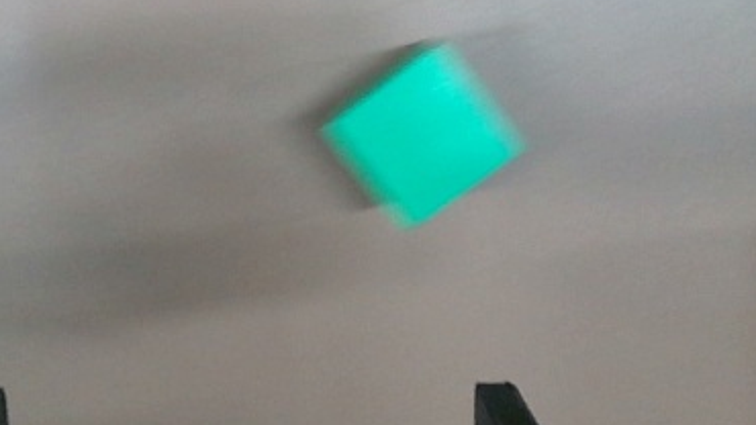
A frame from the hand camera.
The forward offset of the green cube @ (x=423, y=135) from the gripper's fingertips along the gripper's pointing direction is 12 centimeters.
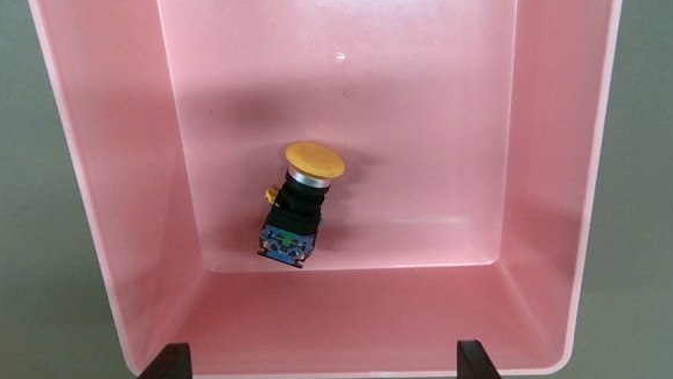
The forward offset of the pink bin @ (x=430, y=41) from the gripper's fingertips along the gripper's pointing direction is 13 centimeters.
